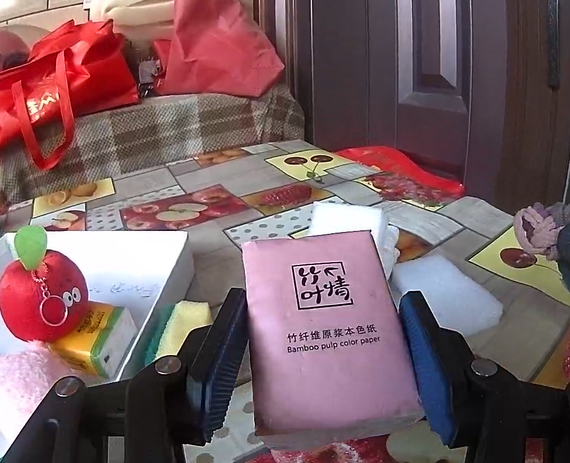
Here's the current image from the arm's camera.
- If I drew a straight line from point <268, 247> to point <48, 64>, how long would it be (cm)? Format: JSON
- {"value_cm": 75.9}
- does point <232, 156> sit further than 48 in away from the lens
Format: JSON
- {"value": false}
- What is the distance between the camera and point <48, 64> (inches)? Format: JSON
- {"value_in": 22.5}
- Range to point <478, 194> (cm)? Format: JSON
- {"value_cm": 66.8}
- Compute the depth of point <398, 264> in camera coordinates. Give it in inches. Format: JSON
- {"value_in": 11.5}
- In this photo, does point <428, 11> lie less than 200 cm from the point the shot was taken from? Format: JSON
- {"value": true}
